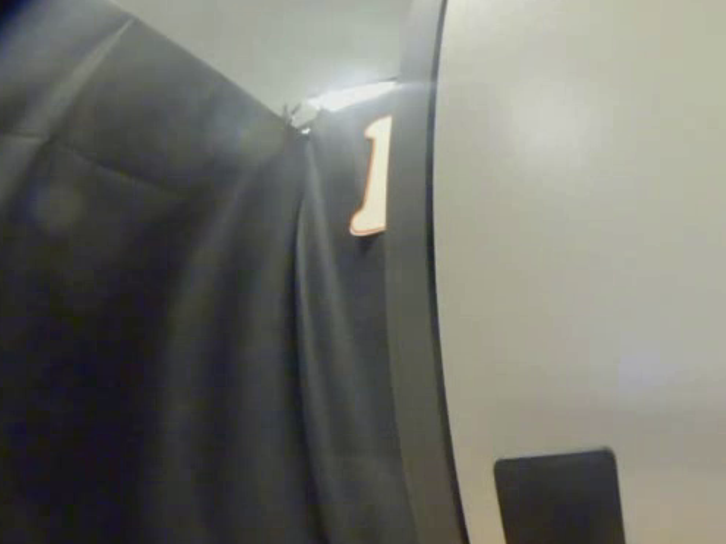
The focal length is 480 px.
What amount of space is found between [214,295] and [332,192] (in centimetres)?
31.0

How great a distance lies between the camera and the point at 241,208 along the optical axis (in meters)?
0.885

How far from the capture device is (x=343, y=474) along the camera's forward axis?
782 mm

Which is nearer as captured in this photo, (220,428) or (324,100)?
(220,428)

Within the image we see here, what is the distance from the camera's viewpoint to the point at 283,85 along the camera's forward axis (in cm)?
108.0

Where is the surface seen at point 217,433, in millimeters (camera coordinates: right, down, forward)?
(-261, 267, 733)

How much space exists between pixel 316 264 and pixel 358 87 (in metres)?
0.464

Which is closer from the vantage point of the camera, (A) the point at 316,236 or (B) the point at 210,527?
(B) the point at 210,527

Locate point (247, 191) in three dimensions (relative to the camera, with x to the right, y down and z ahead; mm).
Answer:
(-236, -178, 902)

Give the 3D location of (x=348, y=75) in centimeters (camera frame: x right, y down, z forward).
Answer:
(-9.0, -51.0, 104.1)

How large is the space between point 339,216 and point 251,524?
0.628m

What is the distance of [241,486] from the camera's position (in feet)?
2.356

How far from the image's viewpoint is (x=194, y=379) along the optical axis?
0.741 meters

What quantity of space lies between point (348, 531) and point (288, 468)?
164 millimetres

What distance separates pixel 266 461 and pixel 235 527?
0.463 feet

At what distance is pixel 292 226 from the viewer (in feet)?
3.102

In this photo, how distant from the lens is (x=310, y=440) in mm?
815

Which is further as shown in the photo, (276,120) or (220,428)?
(276,120)

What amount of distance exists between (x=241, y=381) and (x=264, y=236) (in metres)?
0.294

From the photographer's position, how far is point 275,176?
952 mm

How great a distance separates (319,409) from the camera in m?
0.824
